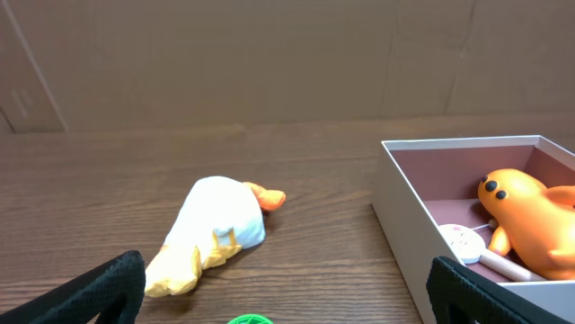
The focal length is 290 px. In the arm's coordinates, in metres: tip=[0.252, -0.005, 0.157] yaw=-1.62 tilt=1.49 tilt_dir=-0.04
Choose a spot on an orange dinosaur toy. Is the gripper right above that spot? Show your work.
Orange dinosaur toy: pixel (532, 210)
Where the gripper would land: below the picture
Offset right in the picture ≈ 0.236 m
Offset up in the picture ≈ 0.156 m
Picture right, in the arm's axes = (cos(yaw), sin(yaw)) = (cos(-1.62), sin(-1.62)) = (-0.049, -0.999)
Picture up, in the arm's axes = (-sin(yaw), cos(yaw)) = (0.999, -0.049)
Move = offset right × picture right + offset up × picture up = 0.236 × (-0.049, -0.999) + 0.156 × (0.999, -0.049) = (0.144, -0.243) m
New position = tip + move = (0.252, -0.005) + (0.144, -0.243) = (0.396, -0.248) m
Length of the move = √(0.144² + (-0.243)²) = 0.282 m
Lined up (within 0.02 m)? 0.282 ≥ 0.02, so no
